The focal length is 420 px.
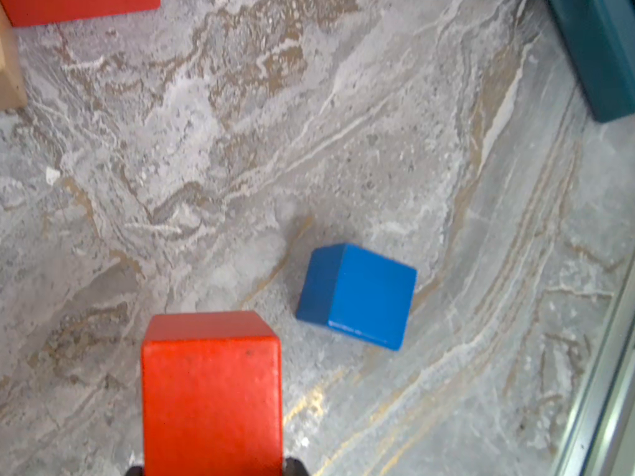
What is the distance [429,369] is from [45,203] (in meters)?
0.17

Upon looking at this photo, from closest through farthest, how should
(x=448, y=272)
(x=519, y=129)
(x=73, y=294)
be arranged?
(x=73, y=294)
(x=448, y=272)
(x=519, y=129)

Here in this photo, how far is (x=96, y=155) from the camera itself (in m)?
0.15

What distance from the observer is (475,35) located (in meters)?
0.23

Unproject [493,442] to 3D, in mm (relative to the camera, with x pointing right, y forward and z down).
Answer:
(73, 206, 84)

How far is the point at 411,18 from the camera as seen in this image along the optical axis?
0.700 feet

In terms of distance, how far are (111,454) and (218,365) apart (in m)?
0.10

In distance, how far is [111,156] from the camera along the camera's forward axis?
0.15 m

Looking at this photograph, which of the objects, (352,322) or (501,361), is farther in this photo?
(501,361)

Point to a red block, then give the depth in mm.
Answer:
[210, 391], 76 mm

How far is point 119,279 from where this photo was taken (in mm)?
147

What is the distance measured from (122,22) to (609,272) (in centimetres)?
25.0

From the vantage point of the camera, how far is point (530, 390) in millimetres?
217

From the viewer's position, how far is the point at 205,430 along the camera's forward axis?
2.96 inches

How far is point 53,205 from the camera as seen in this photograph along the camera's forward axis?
14.0 centimetres

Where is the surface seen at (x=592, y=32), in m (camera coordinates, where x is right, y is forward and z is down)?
(0.121, 0.231, -0.089)

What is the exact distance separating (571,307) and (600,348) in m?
0.02

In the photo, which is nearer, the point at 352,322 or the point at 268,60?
the point at 352,322
